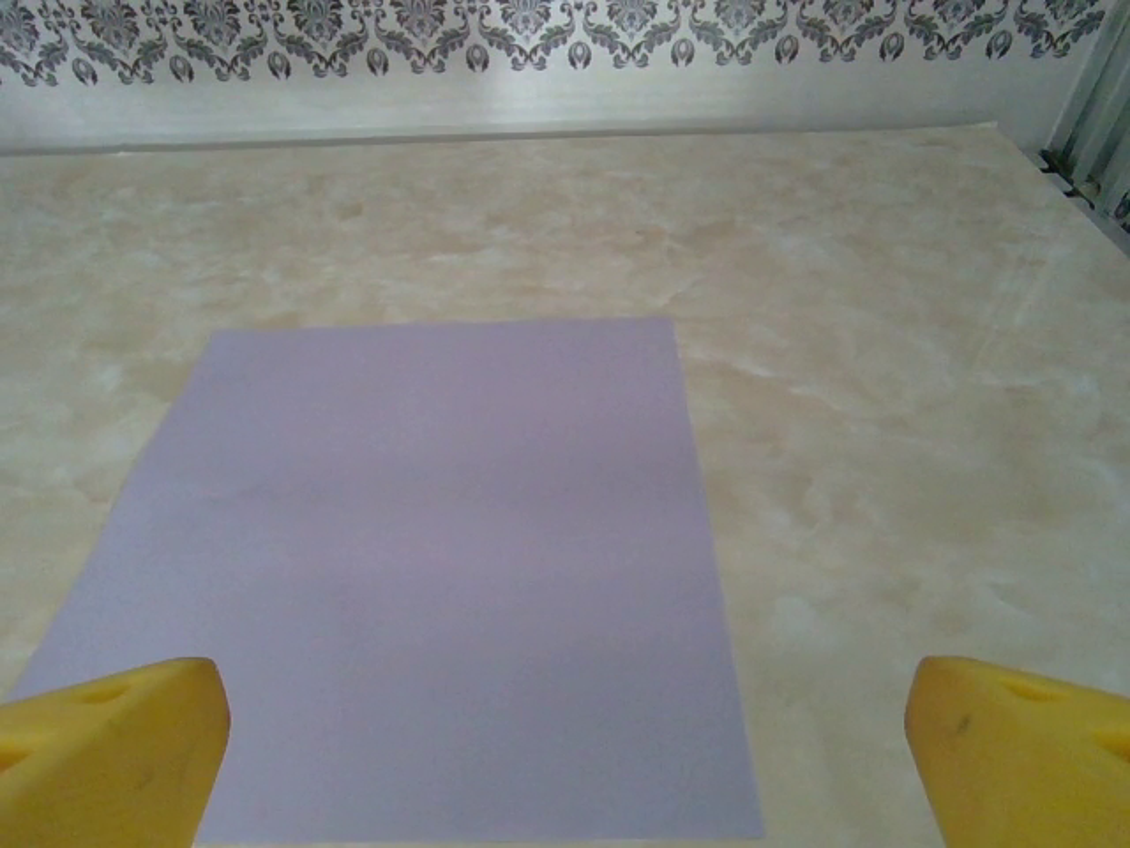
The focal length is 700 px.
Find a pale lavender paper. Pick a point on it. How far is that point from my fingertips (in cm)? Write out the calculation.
Where the fingertips would meet: pixel (569, 694), depth ~ 9.3 cm
Pale lavender paper: pixel (429, 537), depth ~ 21.9 cm
Forward = object depth - fingertip depth = 21.9 - 9.3 = 12.6 cm
Right of the fingertips ~ -4.3 cm
Down from the fingertips ~ -0.2 cm
Total distance = sqrt(forward**2 + right**2 + down**2) = sqrt(12.6**2 + (-4.3)**2 + (-0.2)**2) = 13.3 cm
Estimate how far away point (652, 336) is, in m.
0.286
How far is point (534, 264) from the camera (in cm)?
32.6
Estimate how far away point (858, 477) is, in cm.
23.1
